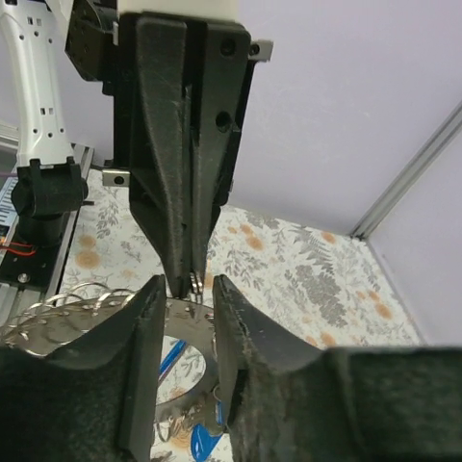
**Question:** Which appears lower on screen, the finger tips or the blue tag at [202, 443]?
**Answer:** The blue tag at [202, 443].

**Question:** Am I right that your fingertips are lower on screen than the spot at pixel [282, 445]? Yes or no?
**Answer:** No.

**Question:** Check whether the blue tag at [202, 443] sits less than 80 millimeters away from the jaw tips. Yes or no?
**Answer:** No.

